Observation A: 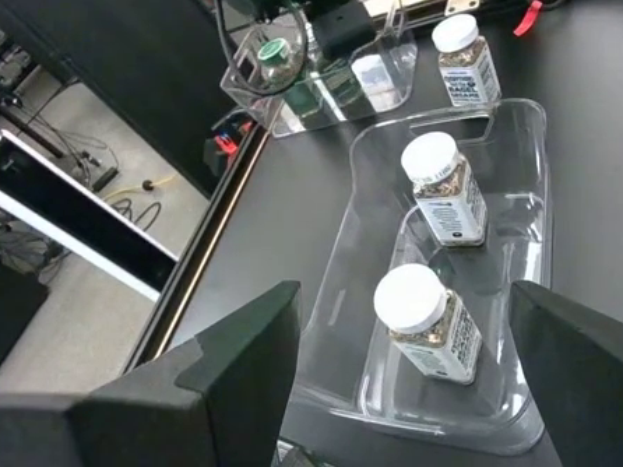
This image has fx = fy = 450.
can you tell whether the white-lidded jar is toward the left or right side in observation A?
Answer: right
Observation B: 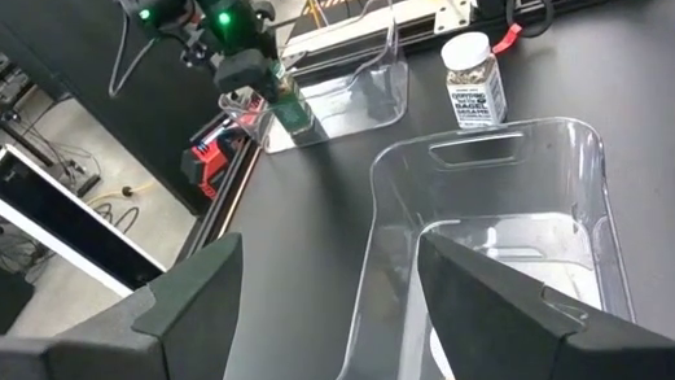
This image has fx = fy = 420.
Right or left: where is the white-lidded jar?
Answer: right
